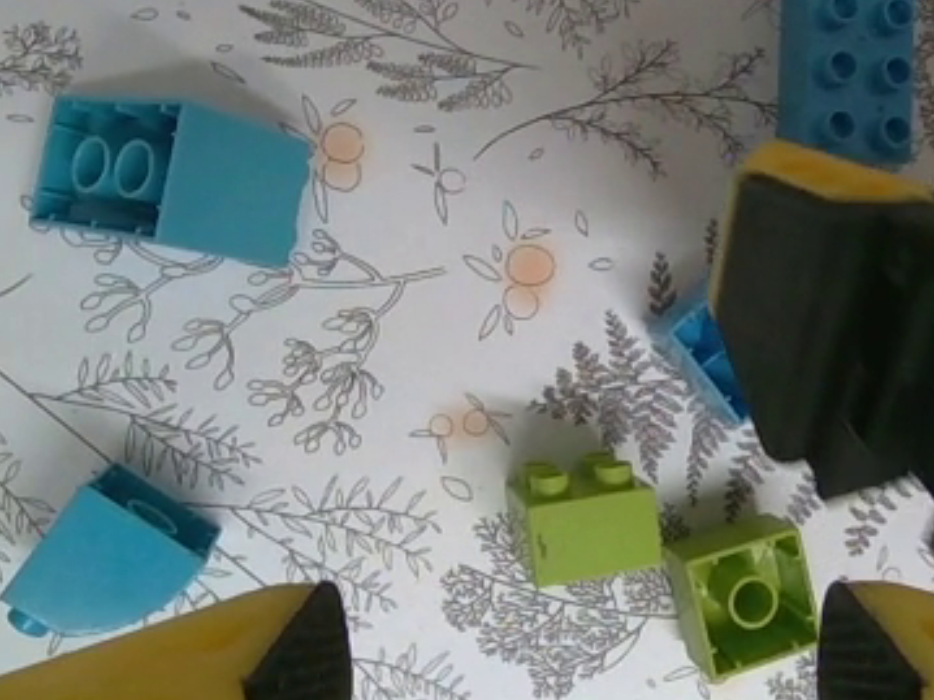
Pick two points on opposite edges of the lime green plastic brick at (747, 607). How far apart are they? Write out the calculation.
Actual span ≈ 3.5 cm
Edges: (723, 530), (765, 661)
Span in the image = √((765 − 723)² + (661 − 530)²) = 138 px
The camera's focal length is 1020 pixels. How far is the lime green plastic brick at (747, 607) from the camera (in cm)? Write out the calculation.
Distance from the camera = focal length × actual span ÷ span in the image = 1020 × 3.5 ÷ 138 = 25.9 cm
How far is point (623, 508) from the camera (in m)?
0.241
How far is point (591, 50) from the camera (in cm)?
27.6
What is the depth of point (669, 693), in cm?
27.5
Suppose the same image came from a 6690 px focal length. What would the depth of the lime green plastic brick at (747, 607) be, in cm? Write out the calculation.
Distance from the camera = focal length × actual span ÷ span in the image = 6690 × 3.5 ÷ 138 = 169.7 cm
